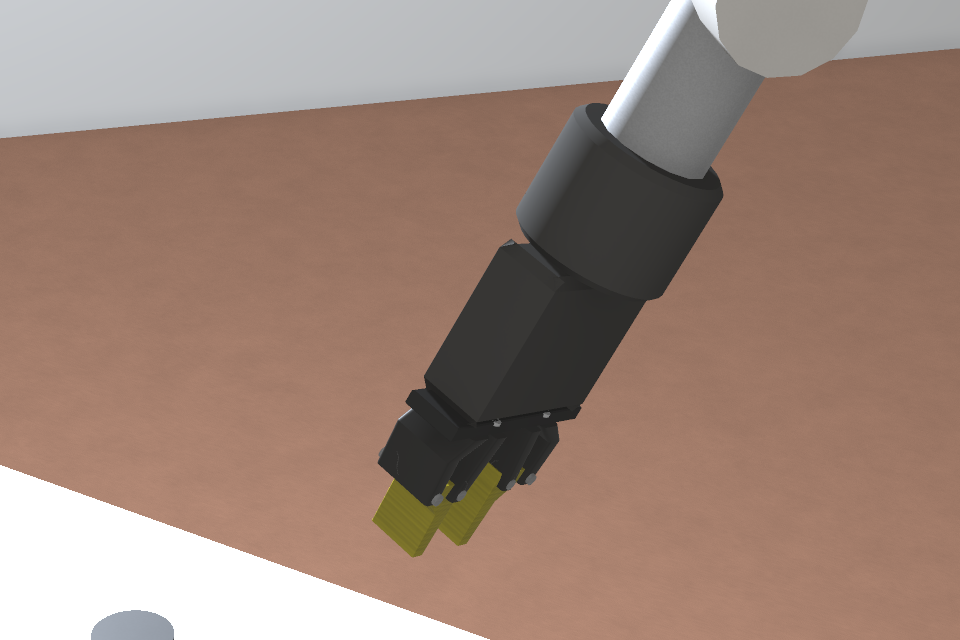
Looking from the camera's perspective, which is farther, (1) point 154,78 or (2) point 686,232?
(1) point 154,78

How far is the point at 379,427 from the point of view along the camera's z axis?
3.289m

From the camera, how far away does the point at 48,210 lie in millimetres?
3842

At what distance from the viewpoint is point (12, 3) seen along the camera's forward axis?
3.973 m

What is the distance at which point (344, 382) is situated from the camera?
3394 millimetres

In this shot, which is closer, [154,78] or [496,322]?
[496,322]

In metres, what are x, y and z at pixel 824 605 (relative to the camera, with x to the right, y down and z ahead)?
(0.431, 0.357, 2.957)

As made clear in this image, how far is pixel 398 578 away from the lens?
2971mm

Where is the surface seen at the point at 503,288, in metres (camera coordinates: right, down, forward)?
(0.008, -0.011, 0.801)

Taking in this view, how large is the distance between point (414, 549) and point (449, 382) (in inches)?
2.78

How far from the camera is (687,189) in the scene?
0.789 meters

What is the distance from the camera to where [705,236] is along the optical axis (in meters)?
3.854

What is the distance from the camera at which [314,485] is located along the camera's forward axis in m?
3.152

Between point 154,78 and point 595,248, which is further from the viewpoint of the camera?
point 154,78

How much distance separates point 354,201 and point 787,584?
1220 mm

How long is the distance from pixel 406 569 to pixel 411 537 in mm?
2155

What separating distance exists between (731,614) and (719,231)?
1.073 meters

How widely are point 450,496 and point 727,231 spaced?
10.080 feet

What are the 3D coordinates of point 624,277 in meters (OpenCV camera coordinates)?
(0.049, -0.014, 0.798)

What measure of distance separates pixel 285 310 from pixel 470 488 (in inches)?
107.19

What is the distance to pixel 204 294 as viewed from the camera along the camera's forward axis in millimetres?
3611
